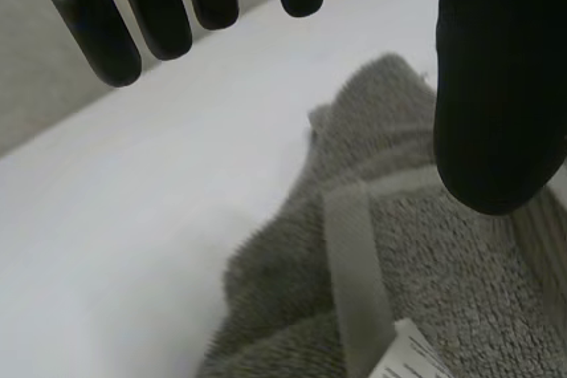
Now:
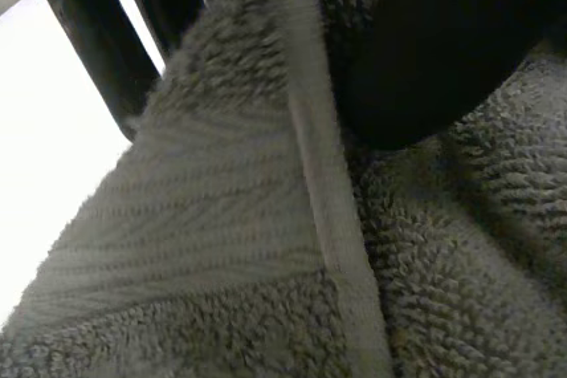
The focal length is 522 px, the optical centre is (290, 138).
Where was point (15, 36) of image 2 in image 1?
[159, 91]
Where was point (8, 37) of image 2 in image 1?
[154, 91]
